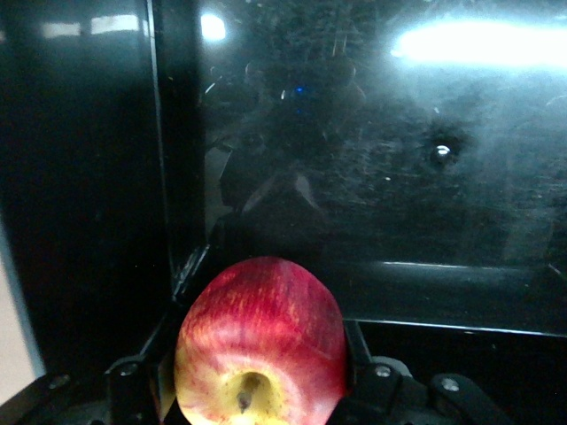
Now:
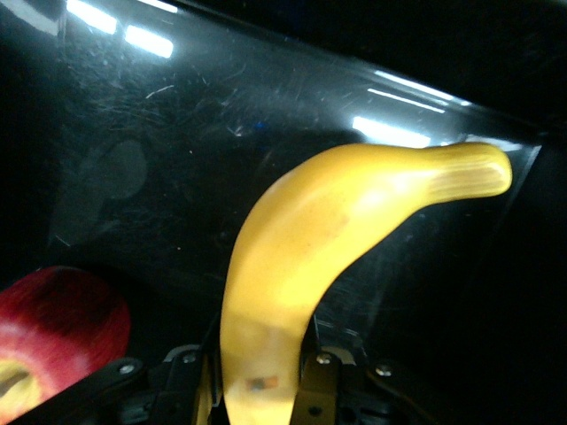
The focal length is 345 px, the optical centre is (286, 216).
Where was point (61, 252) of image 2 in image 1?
[271, 231]
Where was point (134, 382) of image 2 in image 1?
on the gripper
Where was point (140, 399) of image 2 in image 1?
on the gripper
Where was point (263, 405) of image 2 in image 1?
out of view
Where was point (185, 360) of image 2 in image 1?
on the gripper
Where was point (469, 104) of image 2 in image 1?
out of view
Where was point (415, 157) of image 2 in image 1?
out of view
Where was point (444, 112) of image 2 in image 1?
out of view
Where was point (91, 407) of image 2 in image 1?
on the gripper
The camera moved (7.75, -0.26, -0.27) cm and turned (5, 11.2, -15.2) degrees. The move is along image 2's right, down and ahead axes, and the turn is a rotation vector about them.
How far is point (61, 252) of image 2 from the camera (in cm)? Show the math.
Match in image 1: (271, 231)
Lens distortion: small
Corrected for the turn = (271, 231) rotated by (-5, -11.2, 15.2) degrees = (195, 248)
Shift in x = 195 - 61 = 134 px
Pixels from centre = 195 - 286 = -91 px
Depth = (focal length * move right - pixels from centre * move ahead) / shift = (345 * 7.75 - (-91) * (-0.27)) / 134 = (2673.75 - 24.57) / 134 = 2649.18 / 134 = 19.8 cm
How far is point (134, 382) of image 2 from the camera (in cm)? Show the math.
Match in image 1: it moves with the camera, so can't triangulate
Depth by eye: about 10.6 cm
